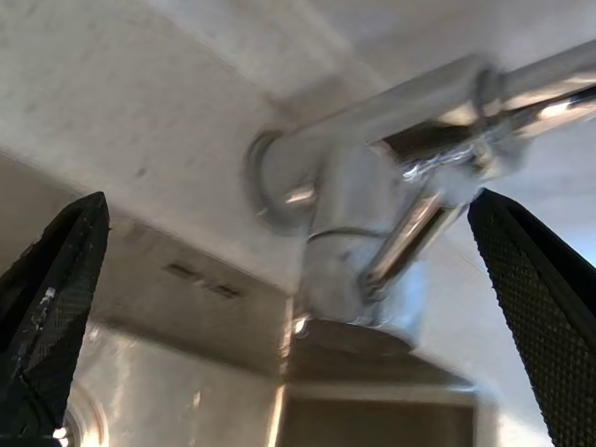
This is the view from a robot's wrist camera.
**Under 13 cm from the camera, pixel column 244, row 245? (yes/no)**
no

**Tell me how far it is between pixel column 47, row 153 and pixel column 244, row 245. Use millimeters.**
92 mm

